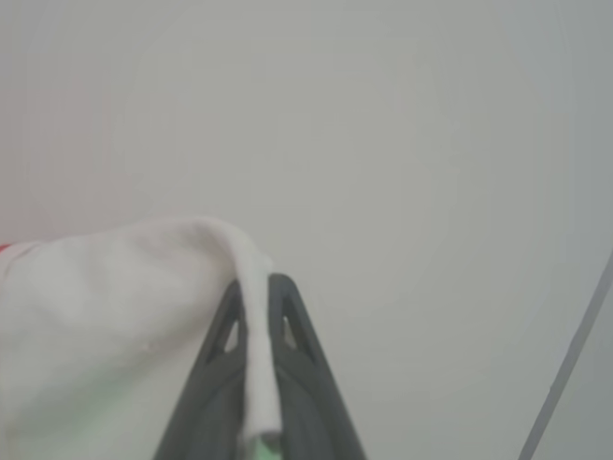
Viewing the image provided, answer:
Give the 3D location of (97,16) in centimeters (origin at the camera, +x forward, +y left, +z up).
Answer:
(20.8, 10.1, 10.4)

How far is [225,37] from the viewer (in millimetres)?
214

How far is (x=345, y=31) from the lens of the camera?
21.9cm

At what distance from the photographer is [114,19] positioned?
0.687 feet

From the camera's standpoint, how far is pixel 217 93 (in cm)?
21.4

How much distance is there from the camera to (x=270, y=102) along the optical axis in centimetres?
21.6

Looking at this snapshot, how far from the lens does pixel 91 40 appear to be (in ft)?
0.683

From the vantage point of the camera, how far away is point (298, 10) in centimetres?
21.7

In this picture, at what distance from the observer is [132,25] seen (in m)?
0.210

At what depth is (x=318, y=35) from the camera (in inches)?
8.58
